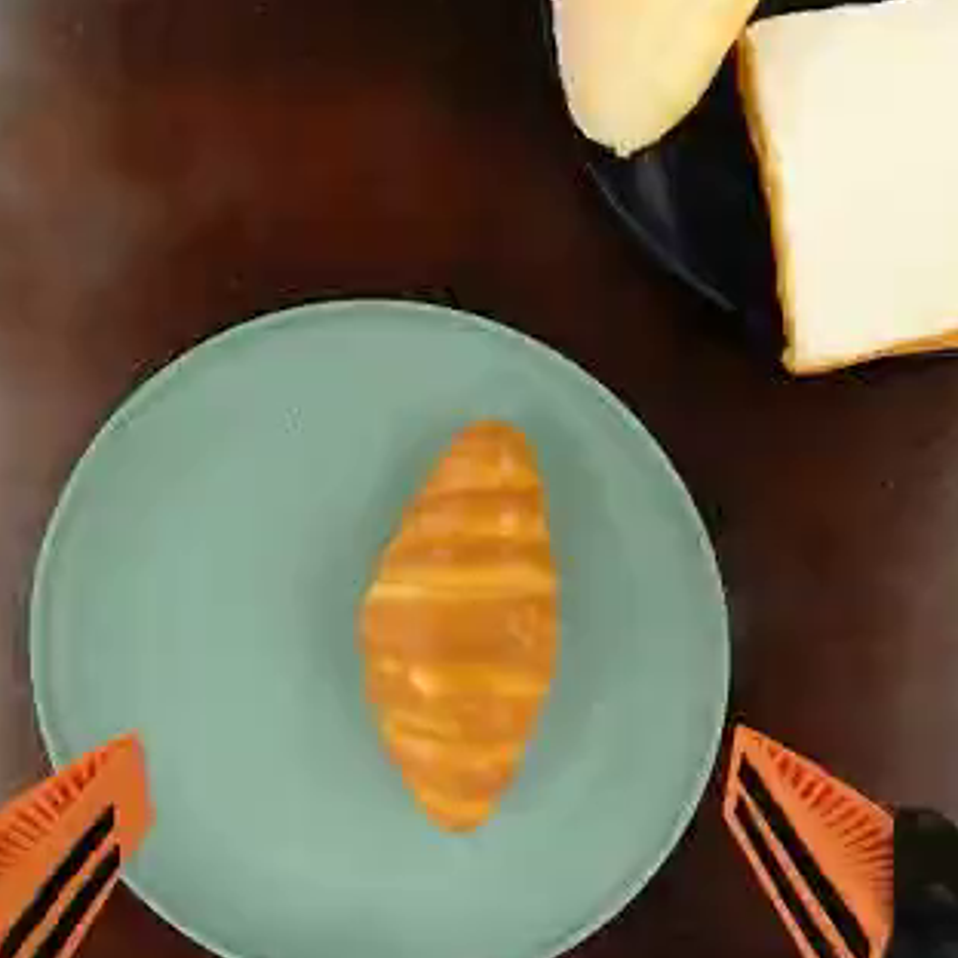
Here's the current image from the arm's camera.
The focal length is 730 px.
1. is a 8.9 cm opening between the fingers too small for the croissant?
No.
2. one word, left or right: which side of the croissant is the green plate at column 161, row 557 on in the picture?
Left.
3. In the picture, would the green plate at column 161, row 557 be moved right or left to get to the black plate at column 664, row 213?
Right.
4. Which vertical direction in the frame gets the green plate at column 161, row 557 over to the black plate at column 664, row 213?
Up.
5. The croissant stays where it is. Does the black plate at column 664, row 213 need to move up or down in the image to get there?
Down.
